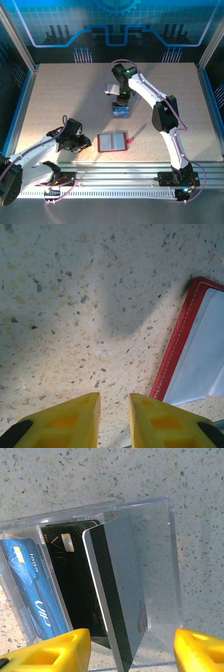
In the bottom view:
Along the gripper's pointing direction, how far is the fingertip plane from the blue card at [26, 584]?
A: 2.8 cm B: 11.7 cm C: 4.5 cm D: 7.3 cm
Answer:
C
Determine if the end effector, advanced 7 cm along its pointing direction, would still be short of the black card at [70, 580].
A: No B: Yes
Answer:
A
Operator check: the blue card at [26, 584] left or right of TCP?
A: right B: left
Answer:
B
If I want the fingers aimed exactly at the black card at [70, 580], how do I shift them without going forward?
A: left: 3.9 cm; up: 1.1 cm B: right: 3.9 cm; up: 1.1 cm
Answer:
A
